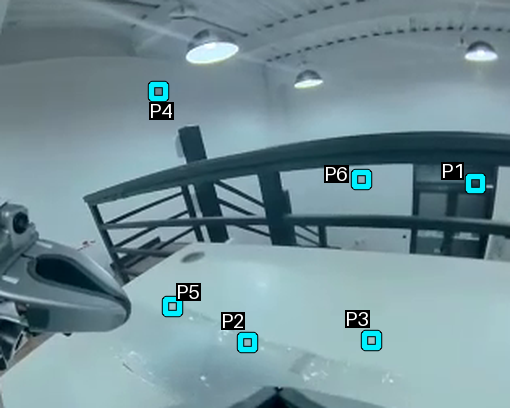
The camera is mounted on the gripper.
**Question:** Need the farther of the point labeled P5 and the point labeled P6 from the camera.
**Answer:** the point labeled P6

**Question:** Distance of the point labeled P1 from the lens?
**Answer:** 13.0 feet

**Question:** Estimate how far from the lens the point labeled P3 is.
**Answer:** 0.8 feet

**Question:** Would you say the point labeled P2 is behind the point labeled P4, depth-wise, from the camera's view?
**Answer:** no

